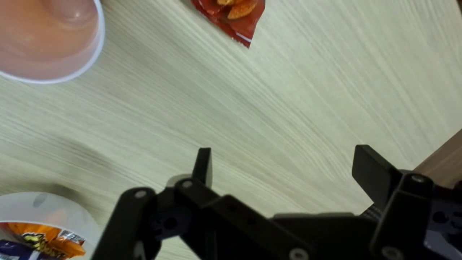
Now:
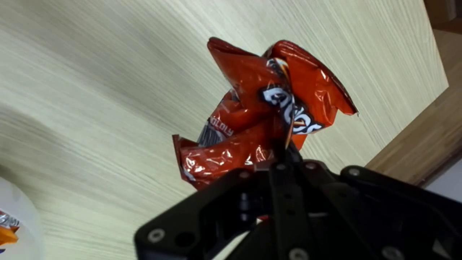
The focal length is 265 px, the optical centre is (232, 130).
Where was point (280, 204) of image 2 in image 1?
on the gripper
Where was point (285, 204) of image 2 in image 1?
on the gripper
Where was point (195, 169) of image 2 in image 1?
hidden
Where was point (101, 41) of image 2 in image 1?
[154, 86]
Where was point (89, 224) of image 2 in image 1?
hidden
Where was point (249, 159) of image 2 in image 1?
hidden
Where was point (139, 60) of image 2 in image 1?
[185, 100]
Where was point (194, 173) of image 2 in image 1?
moved
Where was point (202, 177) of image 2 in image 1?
moved
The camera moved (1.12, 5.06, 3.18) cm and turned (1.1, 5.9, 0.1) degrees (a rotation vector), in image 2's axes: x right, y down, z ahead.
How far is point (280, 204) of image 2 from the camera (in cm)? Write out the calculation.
Match in image 1: it moves with the camera, so can't triangulate
Depth by eye ≈ 9.4 cm
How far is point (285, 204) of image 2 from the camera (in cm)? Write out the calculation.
Match in image 1: it moves with the camera, so can't triangulate
Depth by eye ≈ 9.4 cm
